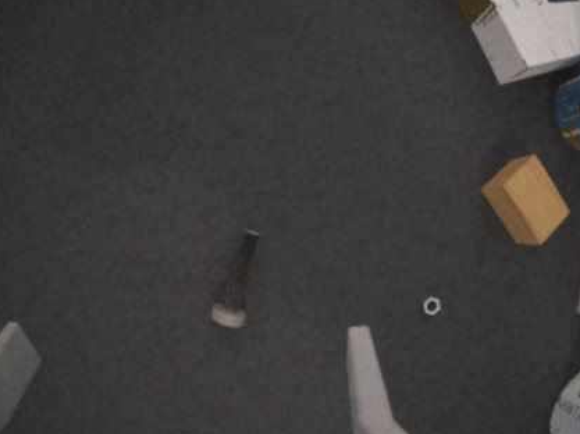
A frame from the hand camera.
How far away does the bolt at pixel (237, 284) sit from the point where this was shot (inches)?
Answer: Looks like 7.8 in.
What distance separates the block at pixel (526, 201) from the camera (inches)?
Answer: Looks like 7.2 in.
The block at pixel (526, 201) is how far from the nut at pixel (436, 305) (inches)?
Answer: Best guess: 3.3 in.
depth of the nut at pixel (436, 305)
Answer in inches.
Answer: The nut at pixel (436, 305) sits about 8.2 in away.
What distance separates the spot at (323, 170) from the camera (inches)?
Answer: Its depth is about 8.4 in.
Can you tell how far the spot at (175, 39) is from the camera (inches)?
Answer: It's 8.5 in away.
Camera distance of the spot at (391, 164) (inches)?
Answer: About 8.4 in from the camera.
